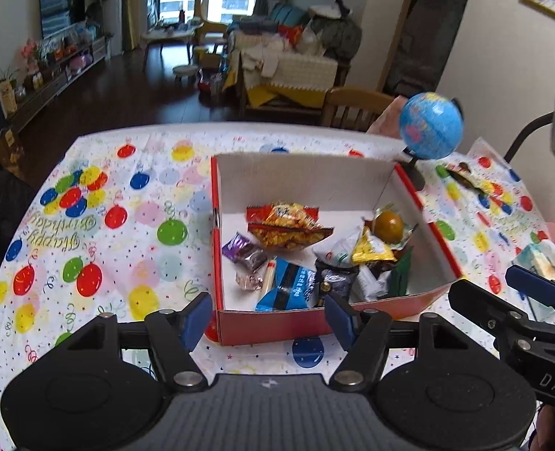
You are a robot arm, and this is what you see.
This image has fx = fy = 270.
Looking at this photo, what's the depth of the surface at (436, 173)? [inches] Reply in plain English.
The camera is separated from the surface at (436, 173) by 22.5 inches.
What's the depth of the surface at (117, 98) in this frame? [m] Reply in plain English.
The camera is separated from the surface at (117, 98) by 2.130 meters.
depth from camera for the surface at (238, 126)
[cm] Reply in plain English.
Measured from the camera, the surface at (238, 126) is 57.8 centimeters away.
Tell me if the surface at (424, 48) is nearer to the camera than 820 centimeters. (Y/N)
Y
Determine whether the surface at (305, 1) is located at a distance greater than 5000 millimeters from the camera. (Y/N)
N
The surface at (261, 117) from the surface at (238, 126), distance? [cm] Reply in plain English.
Measured point to point, the surface at (261, 117) and the surface at (238, 126) are 156.5 centimeters apart.
